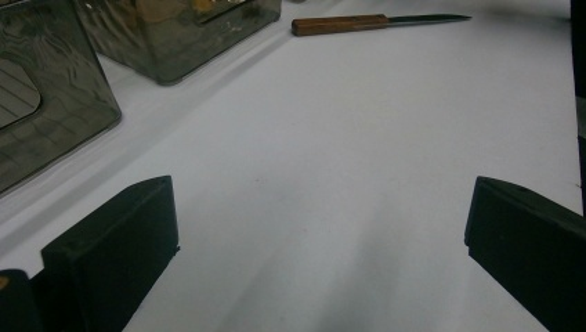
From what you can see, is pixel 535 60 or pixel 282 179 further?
pixel 535 60

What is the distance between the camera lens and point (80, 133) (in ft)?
0.554

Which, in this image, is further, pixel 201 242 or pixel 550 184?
pixel 550 184

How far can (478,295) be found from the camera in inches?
5.39

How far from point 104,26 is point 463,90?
272 millimetres

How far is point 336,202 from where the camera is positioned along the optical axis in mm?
164

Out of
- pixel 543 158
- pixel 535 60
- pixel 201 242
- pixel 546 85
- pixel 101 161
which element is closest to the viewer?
pixel 201 242

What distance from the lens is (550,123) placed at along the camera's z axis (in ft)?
0.732

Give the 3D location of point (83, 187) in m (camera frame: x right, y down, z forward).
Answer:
(-0.111, 0.011, 0.157)

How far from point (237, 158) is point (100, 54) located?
154 millimetres

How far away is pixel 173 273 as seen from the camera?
0.133 metres

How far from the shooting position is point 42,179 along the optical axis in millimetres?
158

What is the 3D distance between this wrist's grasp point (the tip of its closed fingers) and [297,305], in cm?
5.5

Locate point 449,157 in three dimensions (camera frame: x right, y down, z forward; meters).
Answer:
(0.101, -0.006, 0.192)

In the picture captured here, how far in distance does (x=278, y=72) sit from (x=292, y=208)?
4.90 inches

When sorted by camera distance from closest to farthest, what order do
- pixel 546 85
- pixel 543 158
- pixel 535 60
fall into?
pixel 543 158 < pixel 546 85 < pixel 535 60

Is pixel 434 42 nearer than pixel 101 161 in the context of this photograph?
No

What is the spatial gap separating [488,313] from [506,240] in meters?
0.084

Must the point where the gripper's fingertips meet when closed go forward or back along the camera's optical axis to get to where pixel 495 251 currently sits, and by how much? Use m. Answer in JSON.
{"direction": "back", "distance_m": 0.038}

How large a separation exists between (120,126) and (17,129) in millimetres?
52

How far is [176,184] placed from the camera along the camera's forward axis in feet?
0.535

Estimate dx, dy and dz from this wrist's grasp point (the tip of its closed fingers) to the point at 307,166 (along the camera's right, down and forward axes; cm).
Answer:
(-0.1, -0.7, 6.5)

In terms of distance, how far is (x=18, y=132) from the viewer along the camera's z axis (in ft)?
0.464

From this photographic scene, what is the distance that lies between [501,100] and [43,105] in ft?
0.994

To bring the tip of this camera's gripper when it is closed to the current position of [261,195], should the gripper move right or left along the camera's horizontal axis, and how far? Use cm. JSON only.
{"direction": "left", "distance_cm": 2.6}

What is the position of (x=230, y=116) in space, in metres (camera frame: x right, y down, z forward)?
(-0.042, -0.033, 0.200)

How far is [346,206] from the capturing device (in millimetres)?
162
